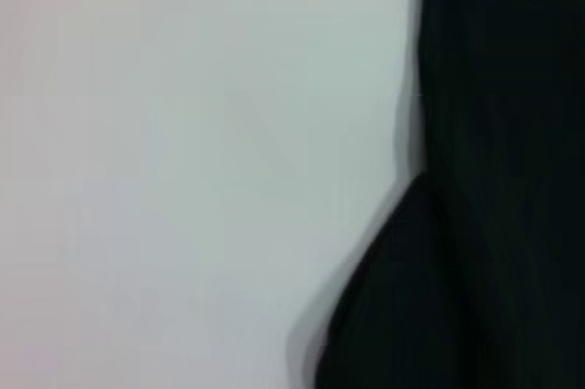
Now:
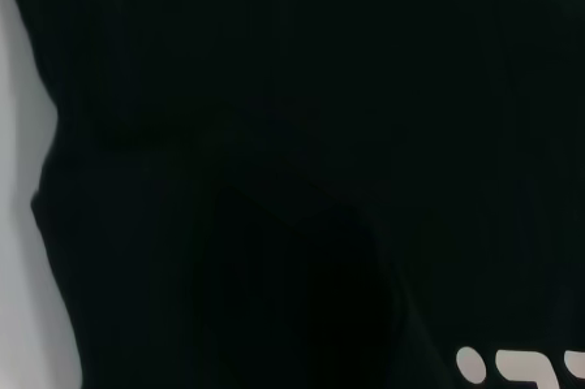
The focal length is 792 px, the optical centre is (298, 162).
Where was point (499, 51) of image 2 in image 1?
out of view
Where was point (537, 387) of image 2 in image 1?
out of view
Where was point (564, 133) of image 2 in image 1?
out of view
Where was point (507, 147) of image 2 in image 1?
out of view
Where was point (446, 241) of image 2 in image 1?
out of view
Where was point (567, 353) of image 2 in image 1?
out of view
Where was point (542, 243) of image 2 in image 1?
out of view
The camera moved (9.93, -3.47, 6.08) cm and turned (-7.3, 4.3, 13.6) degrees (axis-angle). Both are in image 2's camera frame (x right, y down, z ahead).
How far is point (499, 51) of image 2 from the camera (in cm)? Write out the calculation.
In image 1: out of view, so can't triangulate
Estimated depth ≈ 39.1 cm
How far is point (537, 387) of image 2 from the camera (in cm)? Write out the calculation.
In image 1: out of view, so can't triangulate
Estimated depth ≈ 29.7 cm
